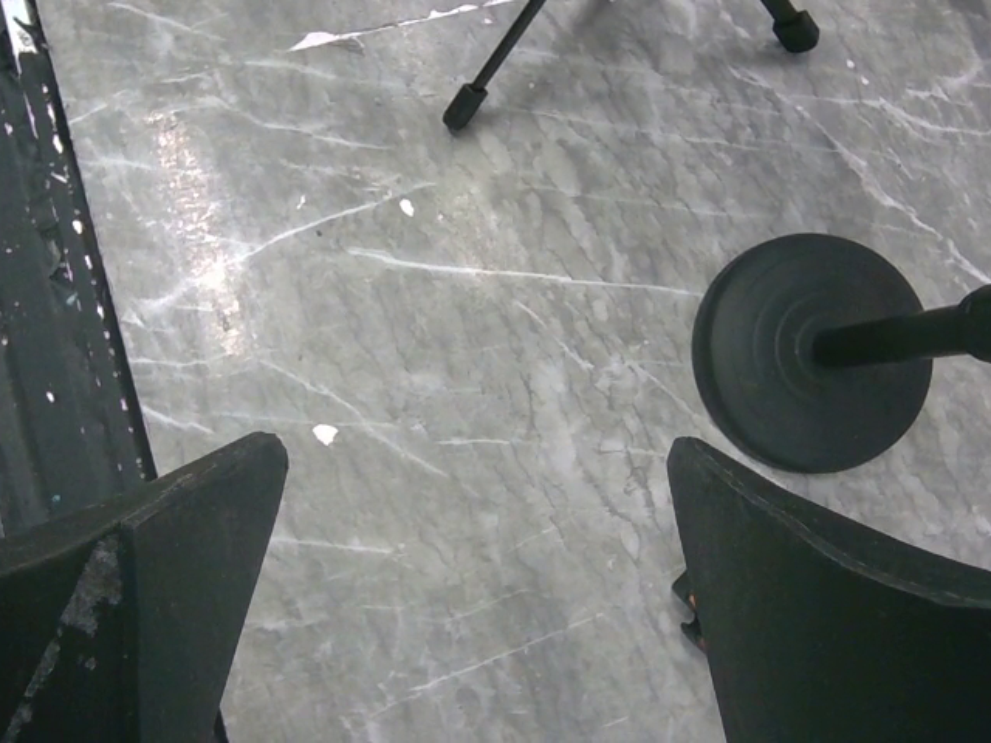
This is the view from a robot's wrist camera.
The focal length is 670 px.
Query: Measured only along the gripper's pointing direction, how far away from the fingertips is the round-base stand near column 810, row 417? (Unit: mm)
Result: The round-base stand near column 810, row 417: 93 millimeters.
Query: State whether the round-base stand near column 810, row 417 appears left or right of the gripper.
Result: The round-base stand near column 810, row 417? right.
